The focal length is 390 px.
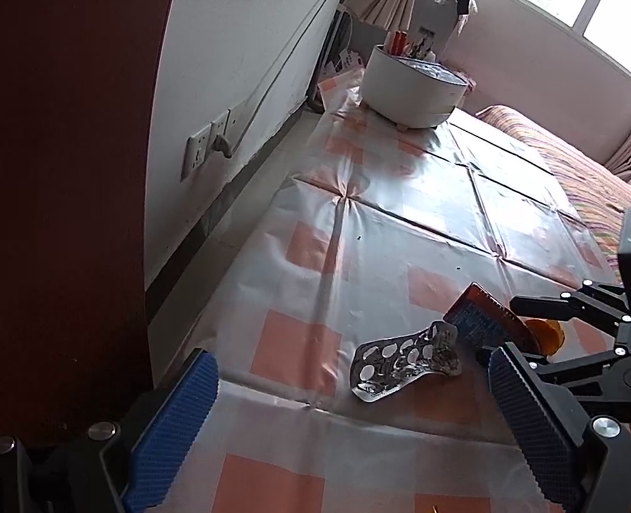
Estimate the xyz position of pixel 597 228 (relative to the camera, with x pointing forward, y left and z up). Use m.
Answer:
(0.680, -0.603, 0.056)

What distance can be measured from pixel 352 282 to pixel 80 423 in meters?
0.233

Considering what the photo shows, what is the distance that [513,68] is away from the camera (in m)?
2.205

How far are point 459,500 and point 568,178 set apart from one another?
39.38 inches

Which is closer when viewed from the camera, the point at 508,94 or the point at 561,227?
the point at 561,227

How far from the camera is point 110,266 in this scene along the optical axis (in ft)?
0.599

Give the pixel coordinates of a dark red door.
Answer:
(5,194)

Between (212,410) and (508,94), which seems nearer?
(212,410)

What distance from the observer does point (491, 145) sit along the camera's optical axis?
80.4cm

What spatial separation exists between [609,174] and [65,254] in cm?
178.3

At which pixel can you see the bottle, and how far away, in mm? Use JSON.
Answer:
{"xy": [478, 317], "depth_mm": 283}

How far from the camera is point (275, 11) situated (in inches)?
28.63

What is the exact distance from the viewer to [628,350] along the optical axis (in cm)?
17.6

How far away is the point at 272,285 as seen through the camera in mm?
290

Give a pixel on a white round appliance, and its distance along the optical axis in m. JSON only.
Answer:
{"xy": [410, 89], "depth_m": 0.600}

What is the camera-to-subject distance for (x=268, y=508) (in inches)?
6.65

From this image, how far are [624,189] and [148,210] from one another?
63.51 inches

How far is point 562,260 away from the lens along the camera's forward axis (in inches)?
19.43

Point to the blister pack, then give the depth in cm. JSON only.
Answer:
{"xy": [405, 366], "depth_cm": 26.8}

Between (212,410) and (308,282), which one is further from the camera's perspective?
(308,282)

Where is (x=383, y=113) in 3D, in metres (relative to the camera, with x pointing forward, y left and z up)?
(0.654, -0.117, 0.254)
